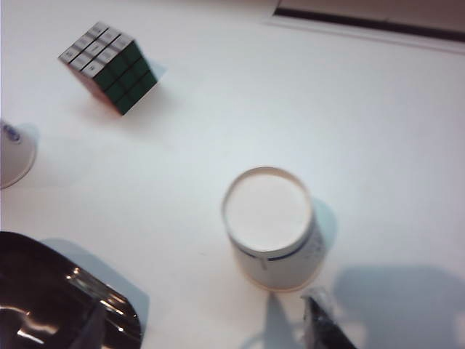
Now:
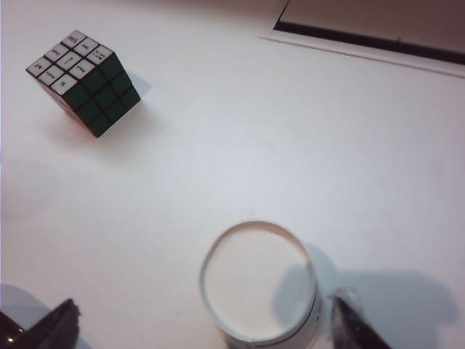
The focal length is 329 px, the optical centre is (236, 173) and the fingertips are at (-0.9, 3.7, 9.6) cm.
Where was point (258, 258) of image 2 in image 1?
[266, 194]
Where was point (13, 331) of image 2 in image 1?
[68, 269]
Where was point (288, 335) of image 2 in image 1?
[291, 249]
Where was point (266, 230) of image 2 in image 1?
[272, 174]
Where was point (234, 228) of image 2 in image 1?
[246, 173]
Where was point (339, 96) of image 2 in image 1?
[335, 71]
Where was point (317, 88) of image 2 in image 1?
[315, 65]
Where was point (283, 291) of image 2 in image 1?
[287, 218]
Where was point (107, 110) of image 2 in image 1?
[130, 91]
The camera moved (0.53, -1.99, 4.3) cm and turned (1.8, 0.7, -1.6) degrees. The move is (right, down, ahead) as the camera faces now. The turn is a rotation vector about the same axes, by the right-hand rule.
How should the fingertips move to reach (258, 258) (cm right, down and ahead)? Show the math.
In image 1: (266, 194)
Lens distortion: small
Corrected for the turn = (266, 194) rotated by (-1.8, -0.7, 1.6) degrees = (261, 205)
Shift in y = 205 − 258 = -53 px
Pixels from centre = 205 − 173 = 32 px
Depth = (focal length × move down − pixels from centre × move ahead) ÷ shift = (329 × (-1.99) − 32 × 4.3) ÷ (-53) = (-654.71 − 137.6) ÷ (-53) = -792.31 ÷ (-53) = 14.9 cm
Right of the camera = (x − centre x) × depth ÷ focal length = (258 − 236) × 14.9 ÷ 329 = 1.0 cm
Down from the camera = (y − centre y) × depth ÷ focal length = (258 − 173) × 14.9 ÷ 329 = 3.8 cm
From the fingertips = (right, down, depth) − fingertips = (1.0, 3.8, 14.9) − (-0.9, 3.7, 9.6) = (1.9, 0.1, 5.3) cm
Between the fingers? no
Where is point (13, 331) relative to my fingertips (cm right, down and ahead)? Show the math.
In image 1: (68, 269)
Lens distortion: small
Corrected for the turn = (68, 269) rotated by (-1.8, -0.7, 1.6) degrees = (58, 276)
Shift in y = 276 − 331 = -55 px
Pixels from centre = 276 − 173 = 103 px
Depth = (focal length × move down − pixels from centre × move ahead) ÷ shift = (329 × (-1.99) − 103 × 4.3) ÷ (-55) = (-654.71 − 442.9) ÷ (-55) = -1097.61 ÷ (-55) = 20.0 cm
Right of the camera = (x − centre x) × depth ÷ focal length = (13 − 236) × 20.0 ÷ 329 = -13.6 cm
Down from the camera = (y − centre y) × depth ÷ focal length = (331 − 173) × 20.0 ÷ 329 = 9.6 cm
From the fingertips = (right, down, depth) − fingertips = (-13.6, 9.6, 20.0) − (-0.9, 3.7, 9.6) = (-12.7, 5.9, 10.4) cm
Between the fingers? no
